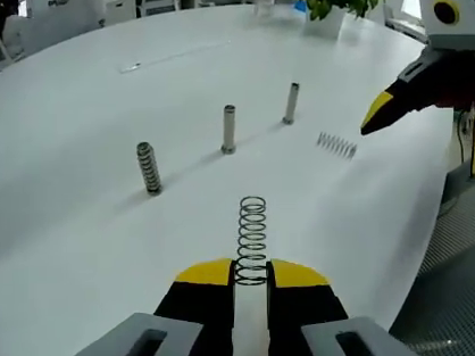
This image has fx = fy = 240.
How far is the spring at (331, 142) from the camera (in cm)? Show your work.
Physical size ≈ 5.4 cm
Edge pixels: (318, 137), (355, 153)
Size in the image = sqrt((355 - 318)^2 + (153 - 137)^2) = 40 px
Depth = focal length * physical size / size in the image = 240 * 5.4 / 40 = 32.4 cm
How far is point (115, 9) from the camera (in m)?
2.088
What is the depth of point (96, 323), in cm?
11.9
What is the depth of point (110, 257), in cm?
16.6
